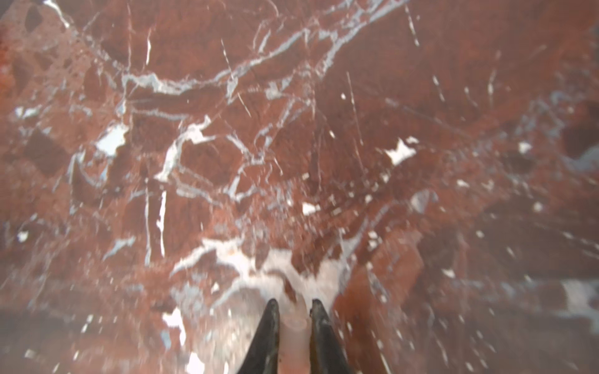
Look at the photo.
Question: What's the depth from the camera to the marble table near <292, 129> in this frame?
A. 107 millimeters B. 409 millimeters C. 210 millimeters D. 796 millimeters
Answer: A

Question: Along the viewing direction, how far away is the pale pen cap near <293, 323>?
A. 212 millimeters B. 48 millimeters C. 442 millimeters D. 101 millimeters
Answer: D

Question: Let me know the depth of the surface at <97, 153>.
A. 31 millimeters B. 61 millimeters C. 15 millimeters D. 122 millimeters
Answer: D

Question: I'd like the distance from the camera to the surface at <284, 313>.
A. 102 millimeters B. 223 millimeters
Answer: A

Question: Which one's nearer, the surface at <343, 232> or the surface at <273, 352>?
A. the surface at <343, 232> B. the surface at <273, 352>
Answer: B

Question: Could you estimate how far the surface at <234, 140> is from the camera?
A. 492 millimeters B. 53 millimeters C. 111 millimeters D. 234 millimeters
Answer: C

